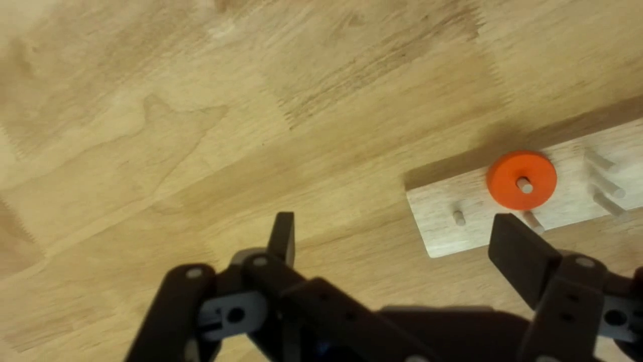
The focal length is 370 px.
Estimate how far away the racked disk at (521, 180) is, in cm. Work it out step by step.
Actual size ≈ 3.9 cm
Edges: (510, 152), (533, 209)
Size in the image = √((533 − 510)² + (209 − 152)²) = 61 px
Depth = focal length × actual size / size in the image = 370 × 3.9 / 61 = 23.7 cm
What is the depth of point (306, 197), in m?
0.272
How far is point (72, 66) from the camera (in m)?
0.270
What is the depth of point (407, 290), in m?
0.284
